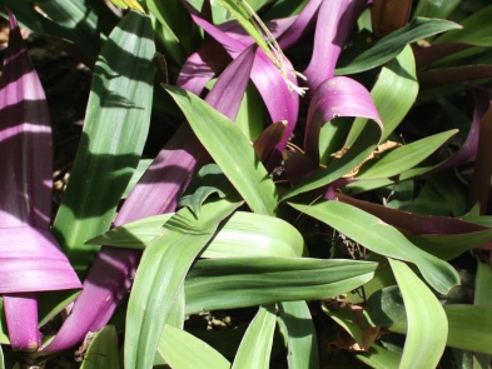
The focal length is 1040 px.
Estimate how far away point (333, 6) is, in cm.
91.5
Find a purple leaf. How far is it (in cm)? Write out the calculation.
Location: (143, 205)
Edges: (58, 350), (251, 48)
Size in pixels = √((251 − 58)² + (350 − 48)²) = 358 px
True size ≈ 28.5 cm
Distance from the camera = focal length × true size / size in pixels = 1040 × 28.5 / 358 = 82.8 cm
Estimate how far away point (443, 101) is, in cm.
96.6
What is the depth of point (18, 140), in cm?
83.8
